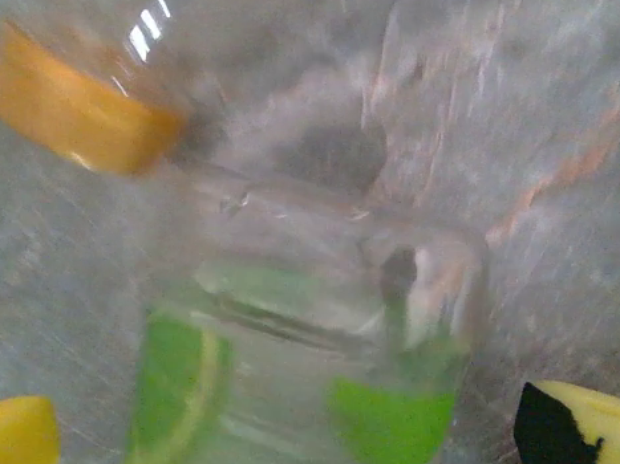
what is distance of the spot at pixel <222, 239> to the camera
I need it in centimetres. Return JSON.
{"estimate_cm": 13.5}

camera to the spot at pixel <495, 290> distance pls
I need it in centimetres. Return JSON.
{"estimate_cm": 13.5}

Are the camera and the spot at pixel <232, 206> separated by more than 30 cm? Return JSON.
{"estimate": false}

